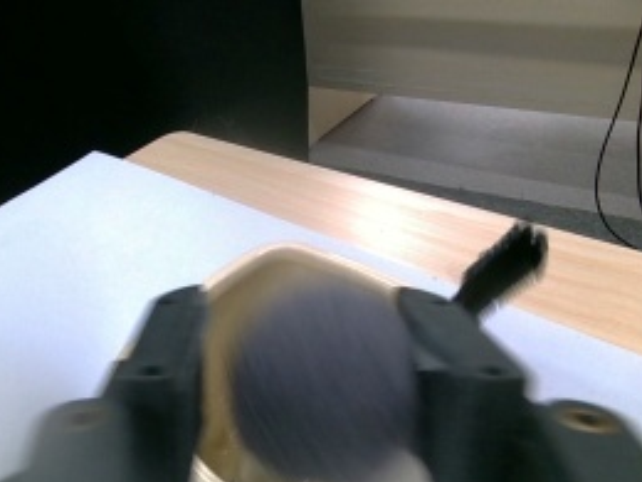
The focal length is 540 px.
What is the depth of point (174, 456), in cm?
7.8
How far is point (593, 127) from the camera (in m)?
1.49
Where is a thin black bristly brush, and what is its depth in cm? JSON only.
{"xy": [504, 265], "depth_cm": 12.1}
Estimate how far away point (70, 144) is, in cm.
87.2
